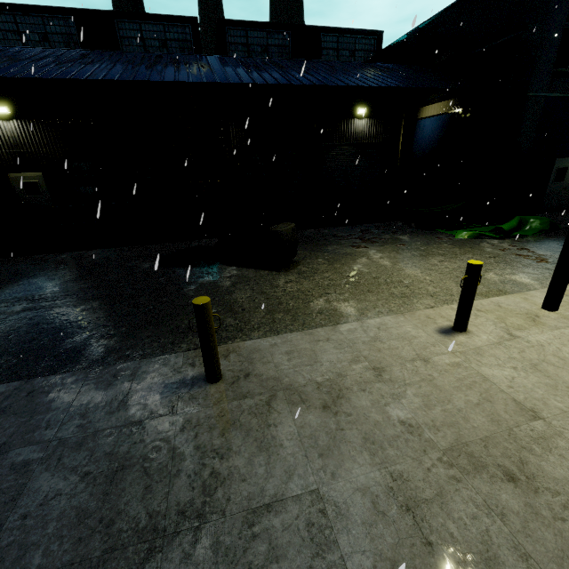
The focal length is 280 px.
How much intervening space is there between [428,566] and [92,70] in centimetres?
1511

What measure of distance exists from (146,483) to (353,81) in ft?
48.6

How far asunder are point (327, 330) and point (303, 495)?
2714 millimetres

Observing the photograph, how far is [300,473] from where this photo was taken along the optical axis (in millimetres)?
2664

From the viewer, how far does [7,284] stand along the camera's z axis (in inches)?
314

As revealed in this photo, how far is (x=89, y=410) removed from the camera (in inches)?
136

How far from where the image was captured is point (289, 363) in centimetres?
414

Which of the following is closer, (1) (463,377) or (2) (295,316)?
(1) (463,377)

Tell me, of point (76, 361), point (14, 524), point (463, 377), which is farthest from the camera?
point (76, 361)

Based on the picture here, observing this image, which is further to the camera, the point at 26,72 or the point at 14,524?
the point at 26,72

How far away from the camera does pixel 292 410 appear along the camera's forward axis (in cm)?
335

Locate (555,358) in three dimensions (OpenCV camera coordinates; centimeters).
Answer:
(382, 105, 402)

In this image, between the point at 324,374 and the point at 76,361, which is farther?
the point at 76,361

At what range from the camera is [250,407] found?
134 inches

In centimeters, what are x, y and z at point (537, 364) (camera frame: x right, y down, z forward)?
(350, 110, 393)

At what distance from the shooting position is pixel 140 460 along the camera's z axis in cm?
284

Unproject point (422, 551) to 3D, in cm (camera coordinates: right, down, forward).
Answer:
(102, 197, 210)

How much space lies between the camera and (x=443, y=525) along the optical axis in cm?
224

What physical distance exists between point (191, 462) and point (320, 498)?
50.2 inches

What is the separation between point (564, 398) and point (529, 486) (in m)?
1.52

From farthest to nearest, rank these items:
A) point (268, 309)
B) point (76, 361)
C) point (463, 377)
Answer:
point (268, 309)
point (76, 361)
point (463, 377)

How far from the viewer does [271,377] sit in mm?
3881

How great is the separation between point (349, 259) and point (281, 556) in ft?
25.1
